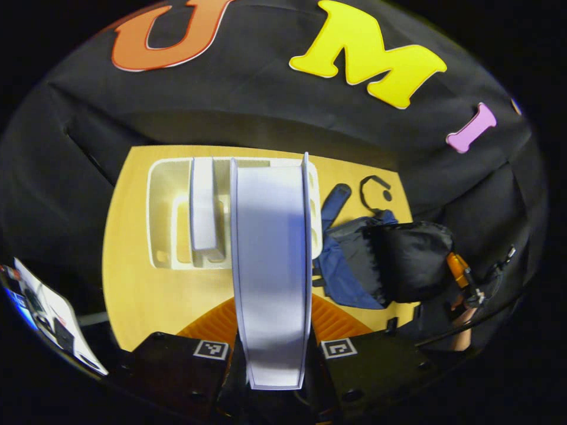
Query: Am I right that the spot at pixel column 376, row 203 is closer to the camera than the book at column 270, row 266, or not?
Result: no
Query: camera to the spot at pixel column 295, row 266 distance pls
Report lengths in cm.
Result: 9.8 cm
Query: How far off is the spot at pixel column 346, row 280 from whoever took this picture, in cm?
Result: 50.2 cm
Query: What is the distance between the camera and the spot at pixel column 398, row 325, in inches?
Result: 20.6 in
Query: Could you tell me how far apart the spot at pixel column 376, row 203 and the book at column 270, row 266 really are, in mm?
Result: 676 mm
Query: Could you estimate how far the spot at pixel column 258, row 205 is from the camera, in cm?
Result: 10.1 cm
